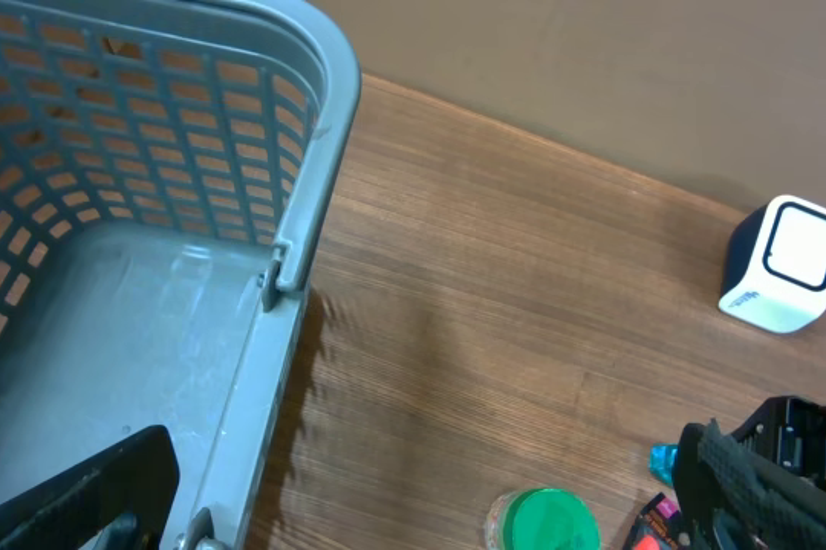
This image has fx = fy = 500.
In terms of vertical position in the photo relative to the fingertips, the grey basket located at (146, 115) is further up.
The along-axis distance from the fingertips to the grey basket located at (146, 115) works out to 27.8 centimeters.
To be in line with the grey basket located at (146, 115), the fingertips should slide 19.1 centimeters to the left.
